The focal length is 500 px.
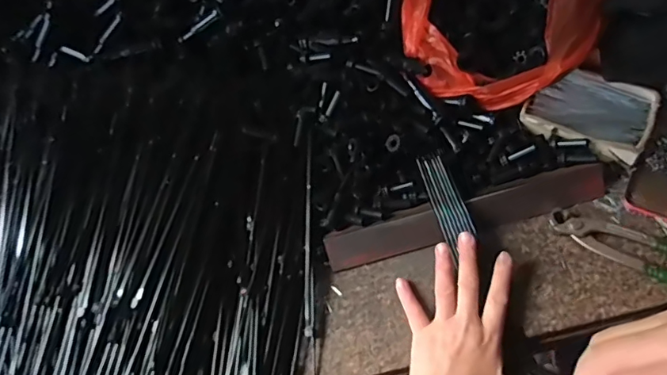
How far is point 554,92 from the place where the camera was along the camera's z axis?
528 mm

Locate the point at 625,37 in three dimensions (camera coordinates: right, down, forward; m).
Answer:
(0.309, -0.160, 0.499)

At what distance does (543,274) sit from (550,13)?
265 mm

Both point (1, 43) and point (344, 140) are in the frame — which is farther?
point (1, 43)

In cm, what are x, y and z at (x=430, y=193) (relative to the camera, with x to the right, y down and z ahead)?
(9.8, 0.6, 49.8)

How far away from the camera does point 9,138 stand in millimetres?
553

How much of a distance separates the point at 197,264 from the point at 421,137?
0.255m

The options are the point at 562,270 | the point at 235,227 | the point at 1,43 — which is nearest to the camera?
the point at 562,270

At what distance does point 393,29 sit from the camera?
0.566 metres

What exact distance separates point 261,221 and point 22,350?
8.63 inches

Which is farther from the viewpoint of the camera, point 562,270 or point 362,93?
point 362,93

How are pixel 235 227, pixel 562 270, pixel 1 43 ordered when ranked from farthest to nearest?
pixel 1 43 → pixel 235 227 → pixel 562 270

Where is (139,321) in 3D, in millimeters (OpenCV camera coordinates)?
(-163, 115, 461)

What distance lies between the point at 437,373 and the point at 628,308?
189 mm

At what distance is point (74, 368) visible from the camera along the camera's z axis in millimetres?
454

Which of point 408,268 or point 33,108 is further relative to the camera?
point 33,108

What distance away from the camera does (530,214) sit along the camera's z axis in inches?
19.10

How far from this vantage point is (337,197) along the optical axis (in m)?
0.522

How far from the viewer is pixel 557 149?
496 mm

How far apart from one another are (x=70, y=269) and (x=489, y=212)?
0.387m

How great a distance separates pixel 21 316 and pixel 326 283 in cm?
25.8

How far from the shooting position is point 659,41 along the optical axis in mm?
490

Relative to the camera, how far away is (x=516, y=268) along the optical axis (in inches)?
18.28
